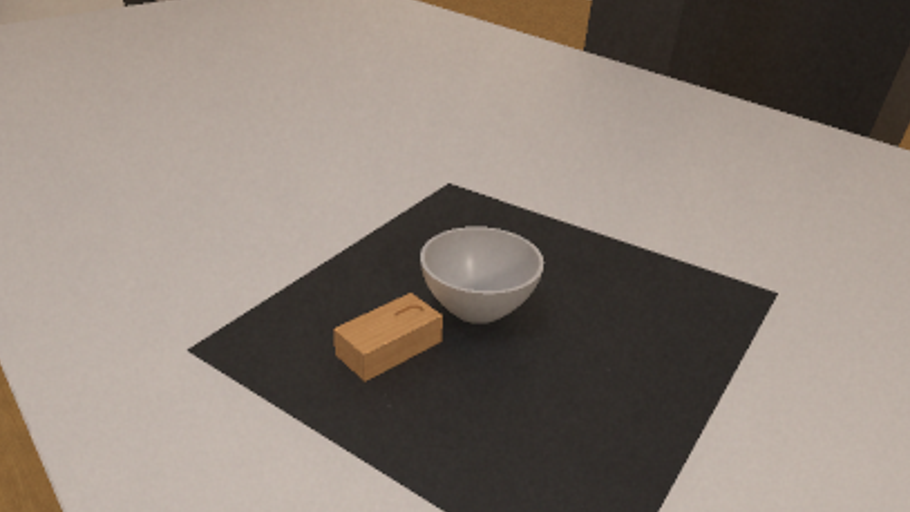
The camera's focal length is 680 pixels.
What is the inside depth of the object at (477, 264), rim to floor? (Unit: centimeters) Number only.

5.0

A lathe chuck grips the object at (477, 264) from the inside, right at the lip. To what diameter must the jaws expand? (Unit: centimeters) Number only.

9.6

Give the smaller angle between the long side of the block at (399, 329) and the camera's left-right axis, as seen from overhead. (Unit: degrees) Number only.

42

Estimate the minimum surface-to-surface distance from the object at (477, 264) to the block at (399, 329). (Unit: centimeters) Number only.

1.1

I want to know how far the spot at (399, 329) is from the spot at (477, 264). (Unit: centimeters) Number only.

12.6

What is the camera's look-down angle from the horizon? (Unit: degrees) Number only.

32

